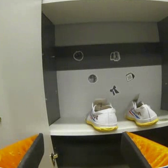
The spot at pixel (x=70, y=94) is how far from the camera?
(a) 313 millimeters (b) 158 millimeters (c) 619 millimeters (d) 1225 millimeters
(c) 619 millimeters
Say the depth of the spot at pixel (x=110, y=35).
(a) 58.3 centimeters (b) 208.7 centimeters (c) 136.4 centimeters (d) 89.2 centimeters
(a) 58.3 centimeters
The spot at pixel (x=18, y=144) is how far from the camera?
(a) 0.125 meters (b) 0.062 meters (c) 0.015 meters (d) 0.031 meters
(a) 0.125 meters
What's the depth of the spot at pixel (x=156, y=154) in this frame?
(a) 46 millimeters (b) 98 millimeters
(b) 98 millimeters
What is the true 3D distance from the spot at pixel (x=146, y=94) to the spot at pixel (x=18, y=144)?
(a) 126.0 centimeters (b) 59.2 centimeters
(b) 59.2 centimeters
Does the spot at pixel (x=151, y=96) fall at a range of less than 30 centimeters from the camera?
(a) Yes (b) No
(b) No
